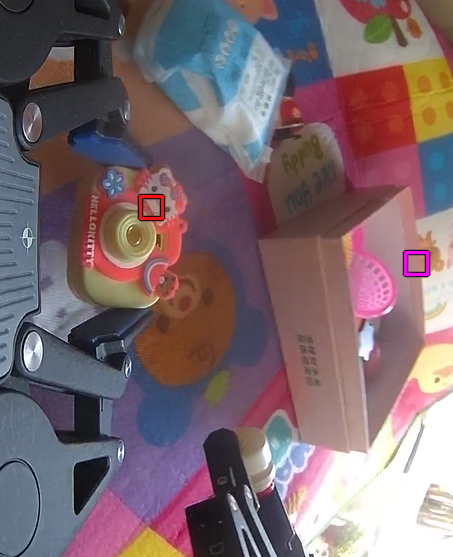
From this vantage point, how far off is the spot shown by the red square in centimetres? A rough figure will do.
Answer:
The range from the camera to the spot shown by the red square is 13 cm.
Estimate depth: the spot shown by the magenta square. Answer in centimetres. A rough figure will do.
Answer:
The camera is separated from the spot shown by the magenta square by 40 cm.
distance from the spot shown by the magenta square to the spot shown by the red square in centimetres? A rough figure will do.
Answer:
The straight-line distance between the spot shown by the magenta square and the spot shown by the red square is 36 cm.
